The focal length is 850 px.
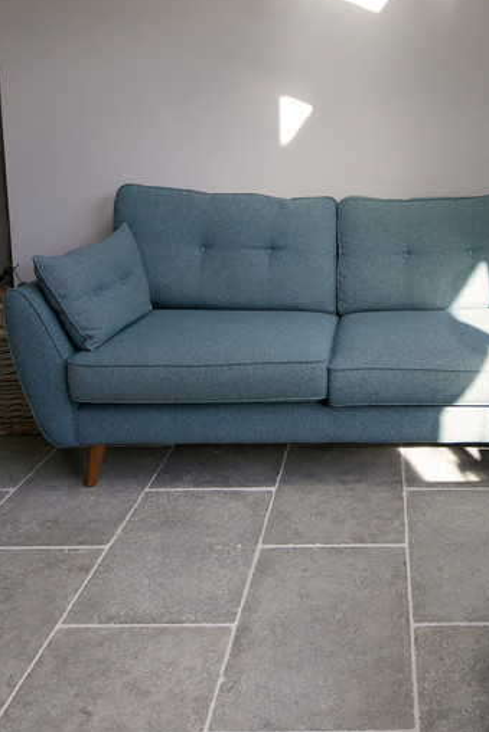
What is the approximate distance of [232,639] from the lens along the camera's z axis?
191cm

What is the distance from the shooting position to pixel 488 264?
310cm

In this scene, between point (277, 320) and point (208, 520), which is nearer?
point (208, 520)

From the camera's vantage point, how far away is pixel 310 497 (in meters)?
2.59

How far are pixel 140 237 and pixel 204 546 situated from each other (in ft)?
4.69

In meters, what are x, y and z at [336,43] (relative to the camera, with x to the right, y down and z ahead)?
(0.37, -1.30, 3.33)

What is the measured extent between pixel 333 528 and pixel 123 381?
78cm

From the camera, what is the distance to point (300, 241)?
3.24 meters

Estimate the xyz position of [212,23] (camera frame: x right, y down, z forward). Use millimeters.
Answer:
(-124, -1374, 3368)

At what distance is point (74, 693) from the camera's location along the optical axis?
1770 millimetres

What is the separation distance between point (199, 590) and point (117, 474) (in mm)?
833

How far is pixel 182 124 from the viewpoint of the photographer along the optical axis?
11.4ft

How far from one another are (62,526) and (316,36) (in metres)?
2.12

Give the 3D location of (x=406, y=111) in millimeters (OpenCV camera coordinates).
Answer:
(660, -1041, 3364)

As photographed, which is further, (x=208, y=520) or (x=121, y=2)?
(x=121, y=2)

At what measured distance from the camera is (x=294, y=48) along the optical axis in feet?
11.0

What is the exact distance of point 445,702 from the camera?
1645 millimetres

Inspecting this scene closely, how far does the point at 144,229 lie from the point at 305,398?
3.61 feet

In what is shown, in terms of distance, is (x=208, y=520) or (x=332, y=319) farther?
(x=332, y=319)

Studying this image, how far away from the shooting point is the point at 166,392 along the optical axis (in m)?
2.64

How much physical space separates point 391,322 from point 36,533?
4.41 ft
